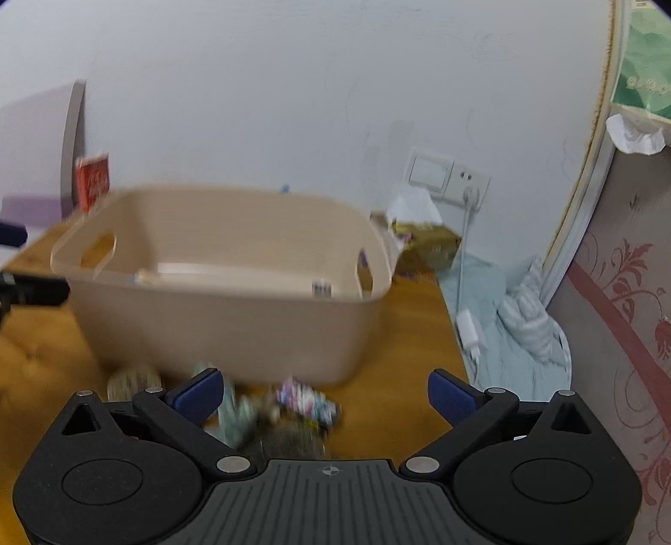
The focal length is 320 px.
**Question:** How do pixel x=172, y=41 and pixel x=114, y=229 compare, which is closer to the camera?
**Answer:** Pixel x=114, y=229, by the look of it.

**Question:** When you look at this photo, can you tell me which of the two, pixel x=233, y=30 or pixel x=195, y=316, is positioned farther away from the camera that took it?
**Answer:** Pixel x=233, y=30 is deeper.

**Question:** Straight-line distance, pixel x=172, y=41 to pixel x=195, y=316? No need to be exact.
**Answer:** roughly 63 cm

